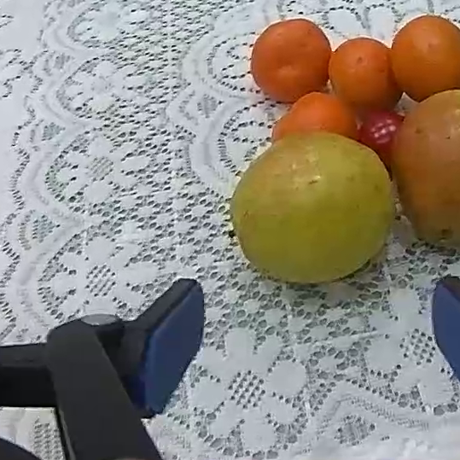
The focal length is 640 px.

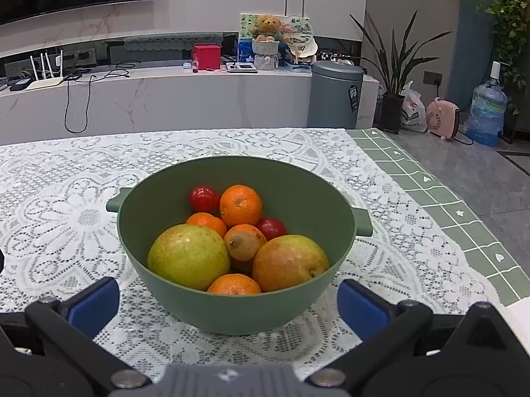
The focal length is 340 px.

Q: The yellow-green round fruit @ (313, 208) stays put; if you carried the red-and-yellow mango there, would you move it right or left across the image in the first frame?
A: left
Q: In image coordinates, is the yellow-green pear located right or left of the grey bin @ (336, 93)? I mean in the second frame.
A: left
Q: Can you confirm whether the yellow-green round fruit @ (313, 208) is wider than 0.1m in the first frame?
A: no
